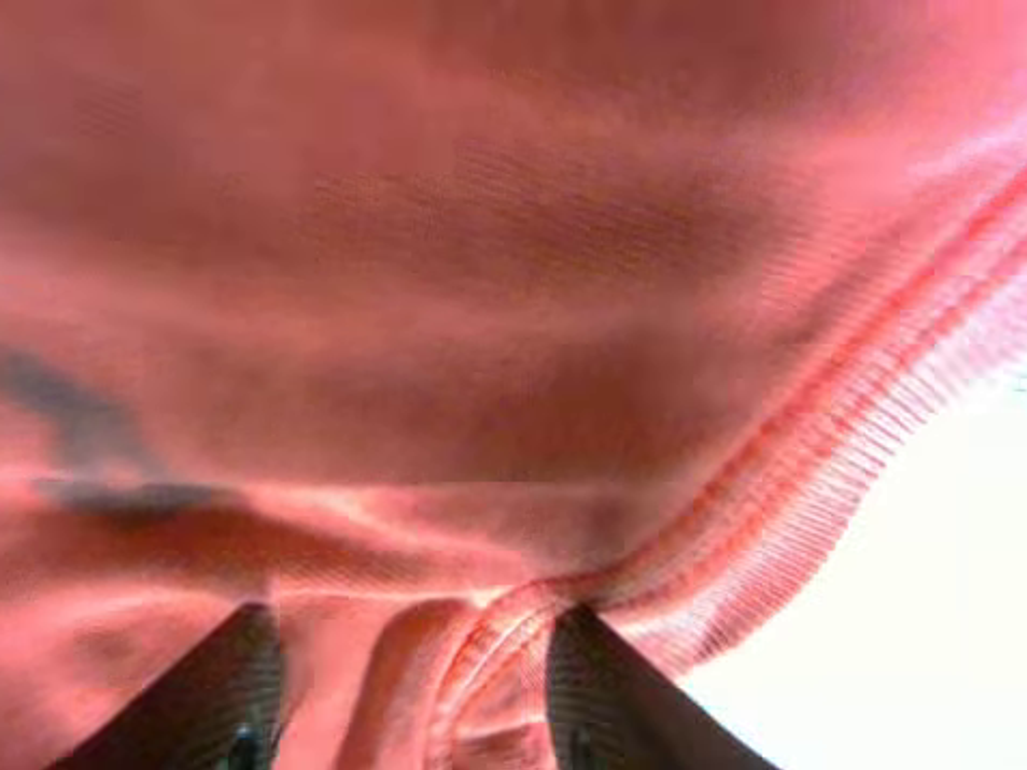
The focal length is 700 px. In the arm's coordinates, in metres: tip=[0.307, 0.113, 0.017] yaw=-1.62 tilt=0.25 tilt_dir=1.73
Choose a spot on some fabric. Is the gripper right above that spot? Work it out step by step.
Fabric: pixel (468, 375)
Going straight down, the gripper lands at: (419, 612)
Offset right in the picture ≈ 0.004 m
Offset up in the picture ≈ 0.033 m
Picture right, in the arm's axes = (cos(yaw), sin(yaw)) = (cos(-1.62), sin(-1.62)) = (-0.049, -0.999)
Picture up, in the arm's axes = (-sin(yaw), cos(yaw)) = (0.999, -0.049)
Move = offset right * picture right + offset up * picture up = 0.004 * (-0.049, -0.999) + 0.033 * (0.999, -0.049) = (0.033, -0.006) m
Goal = tip + move = (0.307, 0.113) + (0.033, -0.006) = (0.340, 0.107) m
Distance to move = sqrt(0.033^2 + (-0.006)^2) = 0.034 m
Lined up (within 0.02 m)? 0.034 >= 0.02, so no
